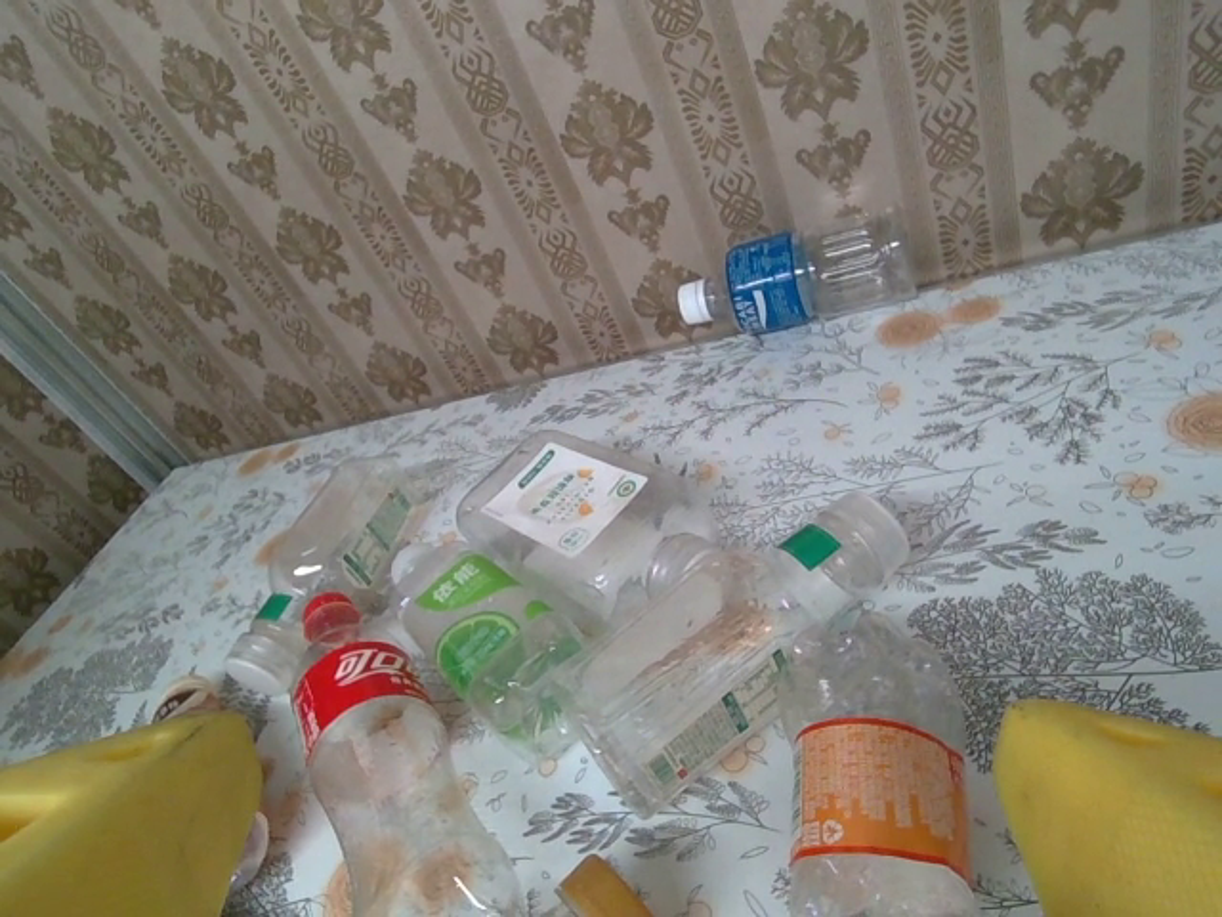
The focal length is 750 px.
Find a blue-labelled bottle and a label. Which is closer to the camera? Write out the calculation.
Blue-labelled bottle: at (787, 277), depth: about 49.5 cm
Label: at (881, 788), depth: about 22.3 cm
Depths: 22.3 < 49.5
Answer: label
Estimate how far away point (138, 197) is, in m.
0.63
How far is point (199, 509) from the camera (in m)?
0.71
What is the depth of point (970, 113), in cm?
46.0
